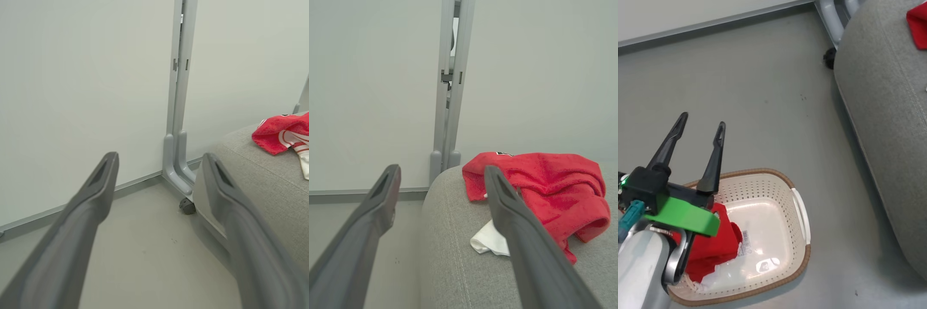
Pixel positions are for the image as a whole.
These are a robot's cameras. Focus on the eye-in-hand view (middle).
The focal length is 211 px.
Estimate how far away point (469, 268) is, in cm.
25.4
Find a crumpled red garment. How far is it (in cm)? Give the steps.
Location: (547, 189)
Opposite edges: (485, 152), (607, 227)
Size in pixels = √((607 - 485)² + (227 - 152)²) = 143 px
Real size ≈ 17.2 cm
Depth = focal length × real size / size in pixels = 211 × 17.2 / 143 = 25.4 cm
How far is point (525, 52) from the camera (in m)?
0.591
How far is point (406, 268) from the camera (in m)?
0.577
